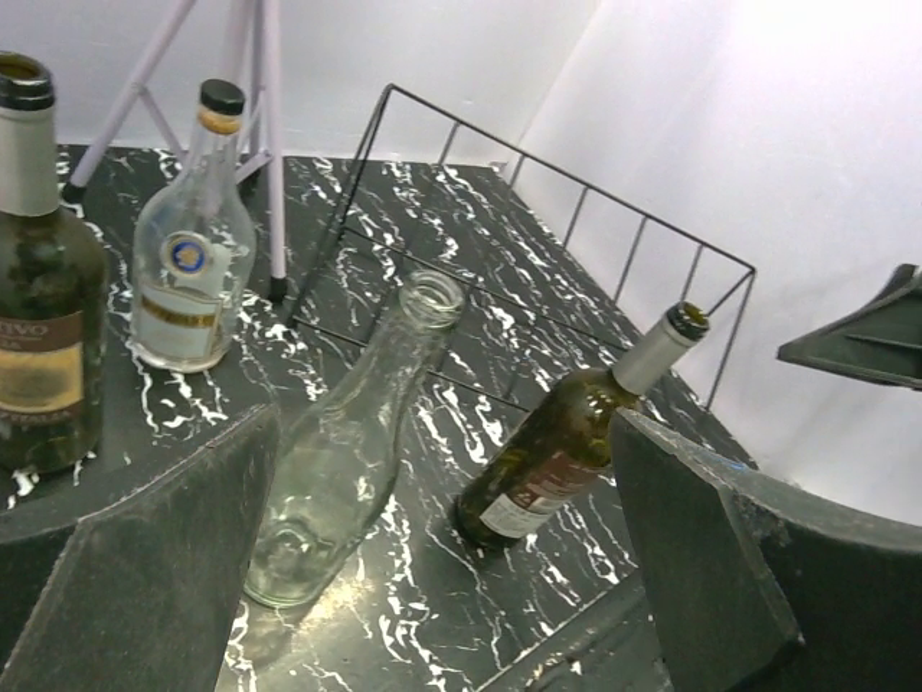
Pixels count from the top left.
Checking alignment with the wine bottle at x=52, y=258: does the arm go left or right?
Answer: Left
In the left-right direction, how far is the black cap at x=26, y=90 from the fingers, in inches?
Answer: Left: 7.1 in
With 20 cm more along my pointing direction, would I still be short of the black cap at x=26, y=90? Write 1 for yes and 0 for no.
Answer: 0
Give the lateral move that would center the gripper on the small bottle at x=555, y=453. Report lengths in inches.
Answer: Right: 3.1 in
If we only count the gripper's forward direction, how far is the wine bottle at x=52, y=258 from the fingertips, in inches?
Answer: Around 5.6 in
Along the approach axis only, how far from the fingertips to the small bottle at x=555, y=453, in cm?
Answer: Around 12.9 cm
